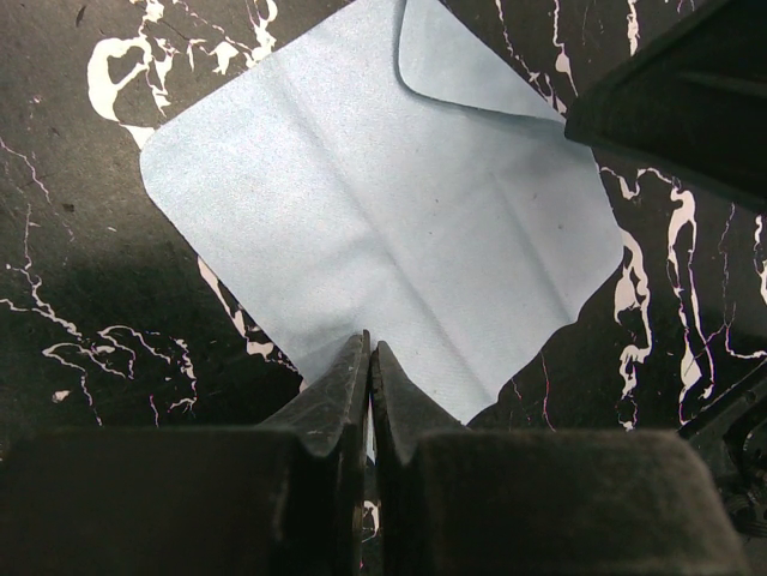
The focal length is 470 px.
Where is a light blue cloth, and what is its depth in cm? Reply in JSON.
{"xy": [352, 203], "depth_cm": 14.5}
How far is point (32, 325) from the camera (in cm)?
11.5
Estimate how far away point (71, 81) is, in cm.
11.3
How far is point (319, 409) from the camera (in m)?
0.09
